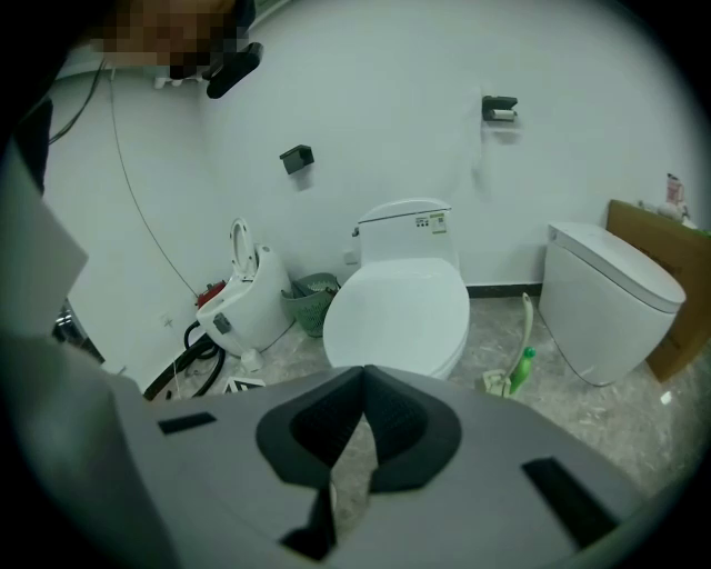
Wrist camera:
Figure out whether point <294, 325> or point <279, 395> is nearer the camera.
point <279, 395>

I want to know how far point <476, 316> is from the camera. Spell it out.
eighty-five centimetres

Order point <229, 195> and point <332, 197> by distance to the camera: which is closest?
point <332, 197>

